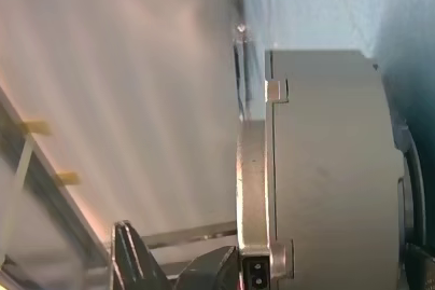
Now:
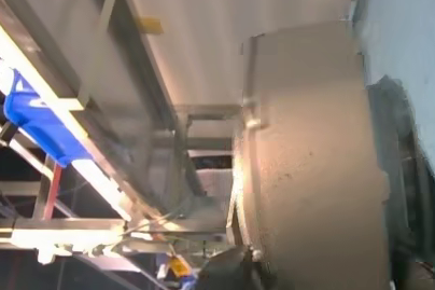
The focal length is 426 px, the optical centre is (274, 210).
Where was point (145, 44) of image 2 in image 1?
[65, 194]
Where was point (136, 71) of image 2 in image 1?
[58, 220]
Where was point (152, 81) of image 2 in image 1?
[76, 226]
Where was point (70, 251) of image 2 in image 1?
out of view
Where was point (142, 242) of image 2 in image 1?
out of view
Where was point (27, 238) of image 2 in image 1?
out of view
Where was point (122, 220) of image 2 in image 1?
out of view
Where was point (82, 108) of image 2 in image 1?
out of view
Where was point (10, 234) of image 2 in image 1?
out of view
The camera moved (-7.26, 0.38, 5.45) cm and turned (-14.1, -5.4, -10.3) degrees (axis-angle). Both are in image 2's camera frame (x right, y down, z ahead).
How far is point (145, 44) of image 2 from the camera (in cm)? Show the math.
In image 1: (65, 194)
Lens distortion: small
Without the rotation = (65, 194) rotated by (14.1, 5.4, 10.3) degrees = (119, 54)
Shift in x = 119 - 145 = -26 px
Pixels from centre = 119 - 274 = -155 px
Depth = (focal length * move right - pixels from centre * move ahead) / shift = (426 * (-7.26) - (-155) * 5.45) / (-26) = (-3092.76 - (-844.75)) / (-26) = -2248.01 / (-26) = 86.5 cm
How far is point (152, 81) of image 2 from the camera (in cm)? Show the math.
In image 1: (76, 226)
Lens distortion: small
Without the rotation = (76, 226) rotated by (14.1, 5.4, 10.3) degrees = (127, 89)
Shift in x = 127 - 152 = -25 px
Pixels from centre = 127 - 274 = -147 px
Depth = (focal length * move right - pixels from centre * move ahead) / shift = (426 * (-7.26) - (-147) * 5.45) / (-25) = (-3092.76 - (-801.15)) / (-25) = -2291.61 / (-25) = 91.7 cm
